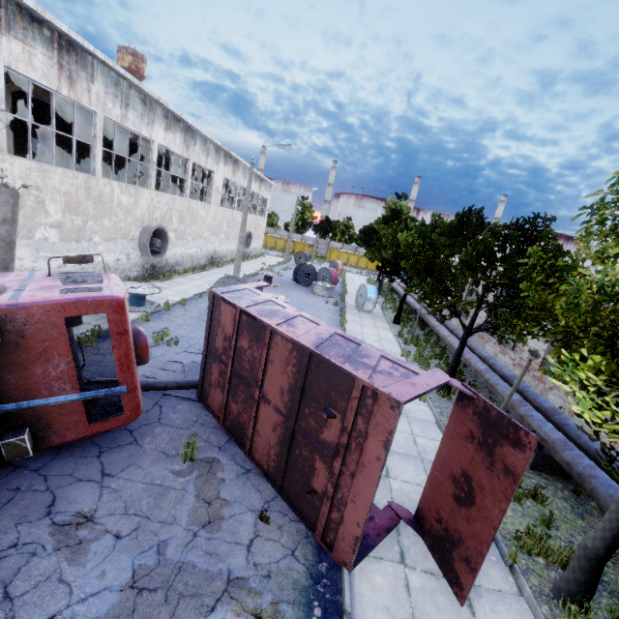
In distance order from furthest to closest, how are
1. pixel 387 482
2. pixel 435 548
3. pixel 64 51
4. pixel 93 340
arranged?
1. pixel 64 51
2. pixel 93 340
3. pixel 387 482
4. pixel 435 548

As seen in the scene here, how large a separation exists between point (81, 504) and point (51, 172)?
490 inches

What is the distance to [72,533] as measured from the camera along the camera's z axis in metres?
4.67

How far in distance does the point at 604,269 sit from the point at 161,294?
17.8 meters

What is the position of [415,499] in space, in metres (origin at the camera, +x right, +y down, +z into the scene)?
(2.29, 4.10, 6.68)

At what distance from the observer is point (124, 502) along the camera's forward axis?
5297mm

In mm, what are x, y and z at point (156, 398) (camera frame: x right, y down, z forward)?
(-4059, 2369, 8195)

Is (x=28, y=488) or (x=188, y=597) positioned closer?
(x=188, y=597)

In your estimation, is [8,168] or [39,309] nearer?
[39,309]

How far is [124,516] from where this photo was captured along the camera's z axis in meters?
5.06

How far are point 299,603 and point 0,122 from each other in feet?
49.5

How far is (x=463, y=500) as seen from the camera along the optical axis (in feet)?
16.1

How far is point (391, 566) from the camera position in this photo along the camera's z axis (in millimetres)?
5129

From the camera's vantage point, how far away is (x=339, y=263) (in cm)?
3884

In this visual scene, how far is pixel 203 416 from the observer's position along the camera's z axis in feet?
25.9

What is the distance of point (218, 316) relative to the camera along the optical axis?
7.59m

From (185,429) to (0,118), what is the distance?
11566 mm

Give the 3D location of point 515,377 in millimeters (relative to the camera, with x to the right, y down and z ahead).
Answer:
(7912, 2613, 11859)

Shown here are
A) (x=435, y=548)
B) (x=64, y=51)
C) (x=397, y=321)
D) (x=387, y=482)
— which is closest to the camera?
(x=435, y=548)

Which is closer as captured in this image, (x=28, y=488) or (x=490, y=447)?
(x=490, y=447)

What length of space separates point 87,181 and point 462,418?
1660cm

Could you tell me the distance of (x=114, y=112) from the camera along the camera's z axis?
1413cm

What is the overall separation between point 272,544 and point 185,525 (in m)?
1.47
